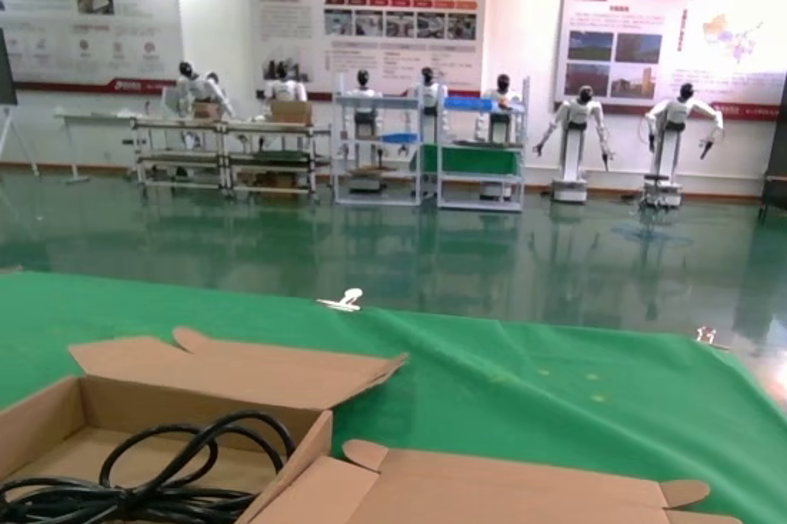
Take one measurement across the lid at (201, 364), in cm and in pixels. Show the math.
True span ≈ 31.2 cm
Edges: (70, 347), (372, 386)
Span in pixels = √((372 − 70)² + (386 − 347)²) = 305 px
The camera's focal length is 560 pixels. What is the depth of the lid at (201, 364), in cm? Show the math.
Depth = focal length × true span ÷ span in pixels = 560 × 31.2 ÷ 305 = 57.3 cm
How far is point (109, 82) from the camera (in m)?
5.827
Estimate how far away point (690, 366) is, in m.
0.734
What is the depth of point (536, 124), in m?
5.732
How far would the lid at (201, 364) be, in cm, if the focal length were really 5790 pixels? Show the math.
Depth = focal length × true span ÷ span in pixels = 5790 × 31.2 ÷ 305 = 592.3 cm
